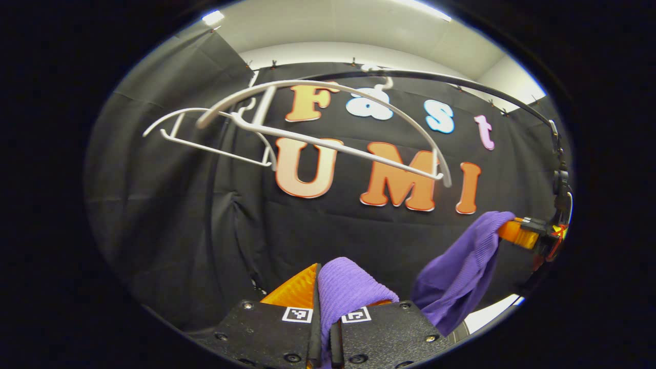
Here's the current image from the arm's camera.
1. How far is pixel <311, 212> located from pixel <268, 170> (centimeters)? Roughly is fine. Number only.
31
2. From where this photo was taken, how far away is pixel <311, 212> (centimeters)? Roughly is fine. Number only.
72
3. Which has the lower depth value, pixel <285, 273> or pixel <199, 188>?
pixel <199, 188>
